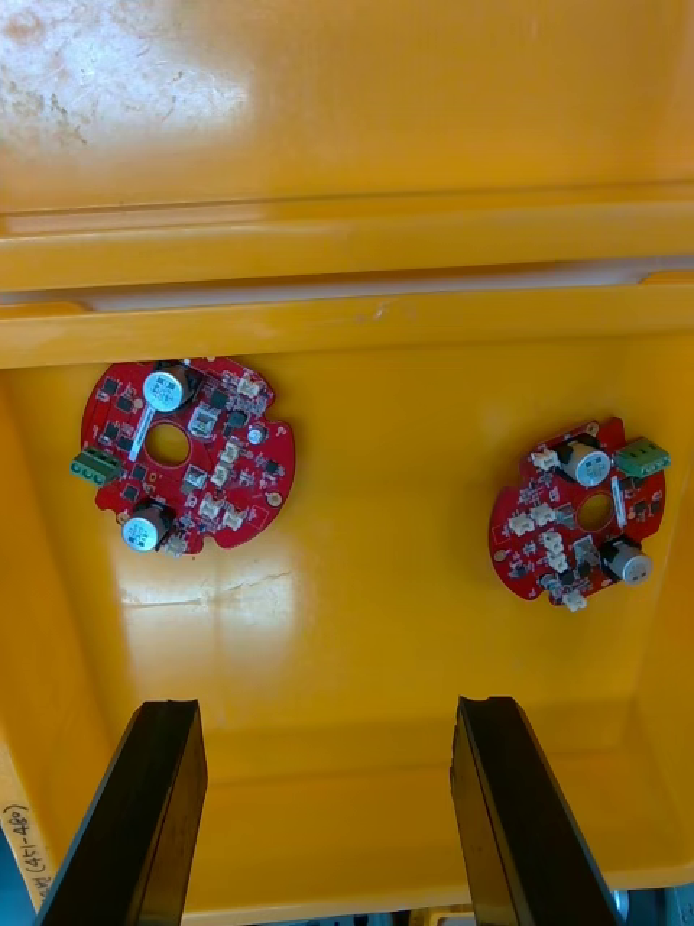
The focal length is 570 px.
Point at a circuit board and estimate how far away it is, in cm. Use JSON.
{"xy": [538, 536], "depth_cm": 25.8}
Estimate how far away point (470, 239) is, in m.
0.158
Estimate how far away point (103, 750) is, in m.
0.312
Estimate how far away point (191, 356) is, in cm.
16.7
